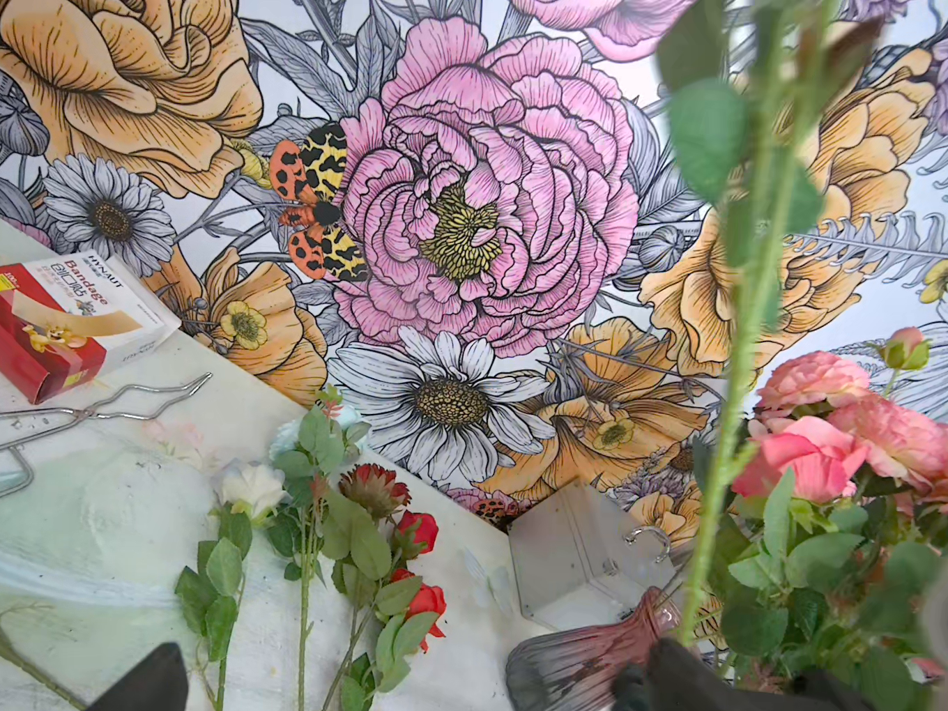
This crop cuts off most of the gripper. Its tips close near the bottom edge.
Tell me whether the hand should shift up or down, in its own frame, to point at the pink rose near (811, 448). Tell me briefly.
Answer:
Move down.
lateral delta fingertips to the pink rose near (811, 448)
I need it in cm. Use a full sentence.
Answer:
The lateral offset of the pink rose near (811, 448) from the gripper fingertips is 27.6cm to the right.
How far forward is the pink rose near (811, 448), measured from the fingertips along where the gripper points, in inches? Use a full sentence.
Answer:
Ignoring sideways offset, the pink rose near (811, 448) is ahead of the fingertips along the gripper's axis by 8.7in.
